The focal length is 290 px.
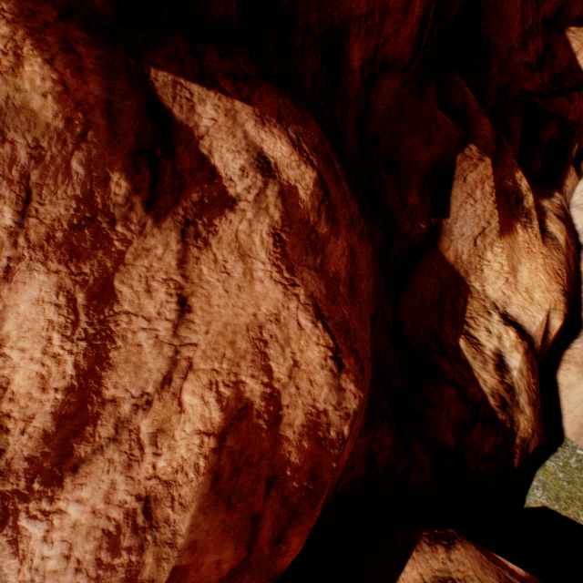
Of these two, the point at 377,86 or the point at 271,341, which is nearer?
the point at 271,341

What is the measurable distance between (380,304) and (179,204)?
241 centimetres

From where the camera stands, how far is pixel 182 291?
2.01 meters

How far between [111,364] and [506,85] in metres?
10.4

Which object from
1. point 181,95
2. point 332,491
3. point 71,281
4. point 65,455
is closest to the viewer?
point 65,455

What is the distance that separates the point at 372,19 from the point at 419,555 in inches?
226

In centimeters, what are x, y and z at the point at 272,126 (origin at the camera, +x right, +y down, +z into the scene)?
(-18, -160, 282)

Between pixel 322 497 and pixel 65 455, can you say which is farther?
pixel 322 497

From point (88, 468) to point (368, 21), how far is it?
5.08 metres

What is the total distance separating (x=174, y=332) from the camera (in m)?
1.90

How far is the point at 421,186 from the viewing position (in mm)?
4352

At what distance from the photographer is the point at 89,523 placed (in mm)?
1399

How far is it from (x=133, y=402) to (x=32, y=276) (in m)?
0.95

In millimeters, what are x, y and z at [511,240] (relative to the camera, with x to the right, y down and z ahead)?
(3673, -859, 4867)

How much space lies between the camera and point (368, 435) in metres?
3.11

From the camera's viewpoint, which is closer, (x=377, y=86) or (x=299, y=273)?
(x=299, y=273)

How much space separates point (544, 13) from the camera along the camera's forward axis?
27.2 feet

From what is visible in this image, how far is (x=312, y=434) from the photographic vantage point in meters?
2.06

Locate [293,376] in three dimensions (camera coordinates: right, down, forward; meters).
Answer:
(0.02, 0.61, 2.08)

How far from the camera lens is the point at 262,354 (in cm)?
206

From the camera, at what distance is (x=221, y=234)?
2.29m

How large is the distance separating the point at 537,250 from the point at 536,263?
0.90 feet

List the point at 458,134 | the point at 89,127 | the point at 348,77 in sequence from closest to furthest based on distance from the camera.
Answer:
the point at 89,127 < the point at 348,77 < the point at 458,134
